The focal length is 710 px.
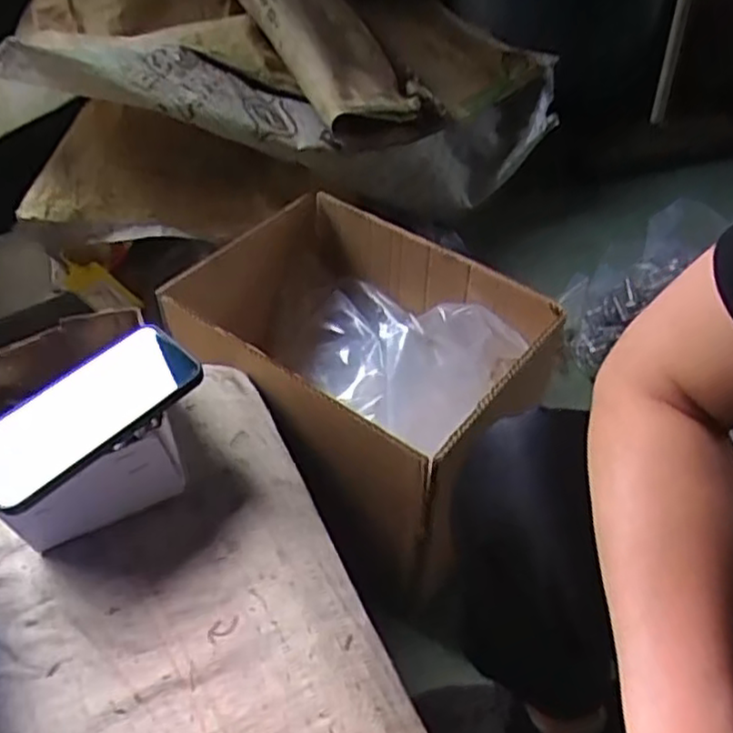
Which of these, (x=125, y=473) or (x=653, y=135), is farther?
(x=653, y=135)

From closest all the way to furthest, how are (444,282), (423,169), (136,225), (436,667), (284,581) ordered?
(284,581), (436,667), (444,282), (136,225), (423,169)

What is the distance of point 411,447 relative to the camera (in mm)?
568

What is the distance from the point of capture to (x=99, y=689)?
1.555 feet

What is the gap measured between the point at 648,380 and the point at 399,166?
708 mm

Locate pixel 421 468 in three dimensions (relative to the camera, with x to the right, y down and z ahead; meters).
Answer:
(0.044, 0.083, 0.576)

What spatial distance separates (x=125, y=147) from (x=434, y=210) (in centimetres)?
44.3

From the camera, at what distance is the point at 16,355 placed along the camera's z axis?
0.57 meters

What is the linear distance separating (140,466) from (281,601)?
0.466 feet

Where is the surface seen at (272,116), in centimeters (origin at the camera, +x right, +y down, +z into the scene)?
(-12.6, -33.5, 95.6)

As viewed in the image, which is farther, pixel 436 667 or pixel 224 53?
pixel 224 53

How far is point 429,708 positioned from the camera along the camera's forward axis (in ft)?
2.29

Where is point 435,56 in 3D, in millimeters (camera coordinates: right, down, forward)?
(112, -504, 1160)

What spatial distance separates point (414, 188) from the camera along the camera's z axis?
1035 mm

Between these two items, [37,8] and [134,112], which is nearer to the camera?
[134,112]

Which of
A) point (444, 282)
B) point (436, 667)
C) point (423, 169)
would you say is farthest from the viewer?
point (423, 169)

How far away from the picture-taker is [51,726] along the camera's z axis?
0.46m

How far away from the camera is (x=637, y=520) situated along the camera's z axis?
1.154 ft

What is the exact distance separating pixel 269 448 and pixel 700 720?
380mm

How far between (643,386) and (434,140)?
30.24 inches

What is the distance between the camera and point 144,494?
0.55 m

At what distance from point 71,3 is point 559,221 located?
0.80 meters

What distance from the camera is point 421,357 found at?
0.77 metres
